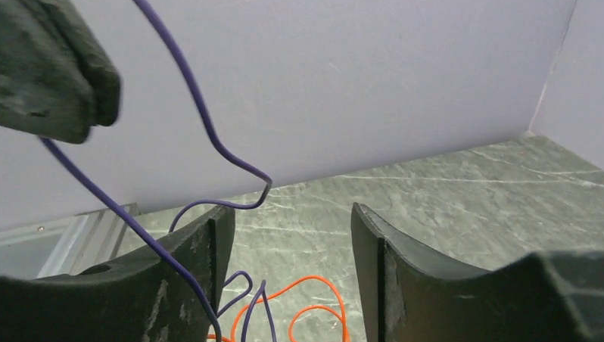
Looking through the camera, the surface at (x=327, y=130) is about 52.0 centimetres away.
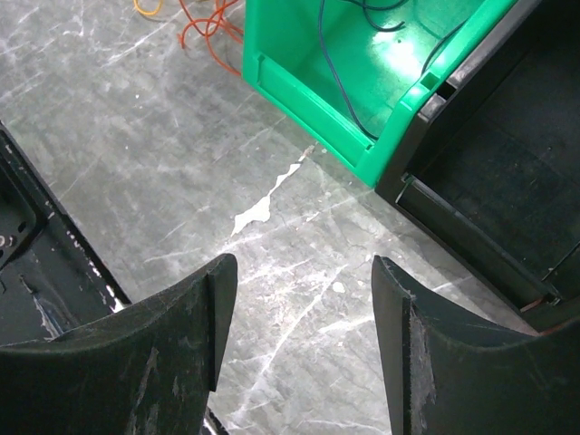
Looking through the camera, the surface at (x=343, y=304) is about 26.6 centimetres away.
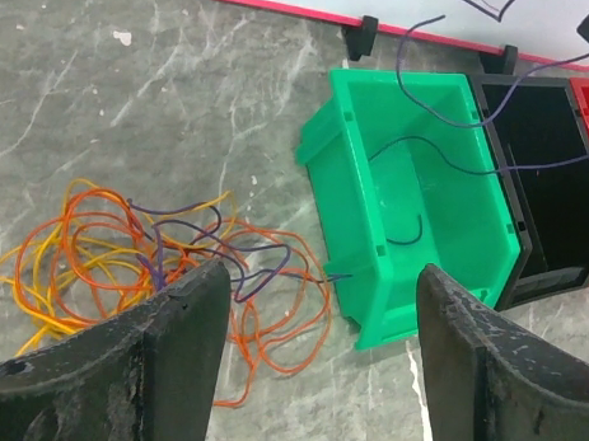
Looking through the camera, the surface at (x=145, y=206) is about 36.6 centimetres away.
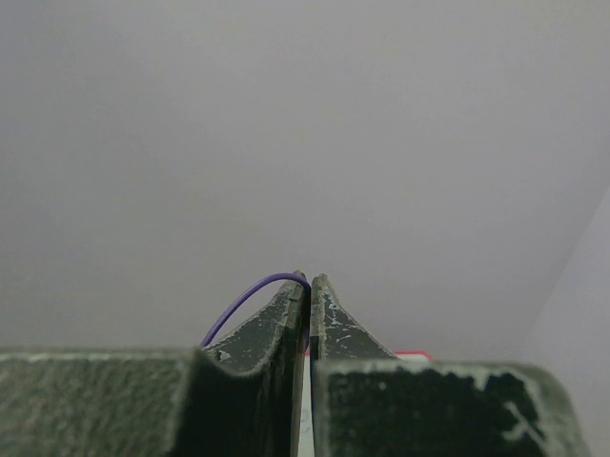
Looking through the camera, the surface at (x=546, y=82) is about 68.8 centimetres away.
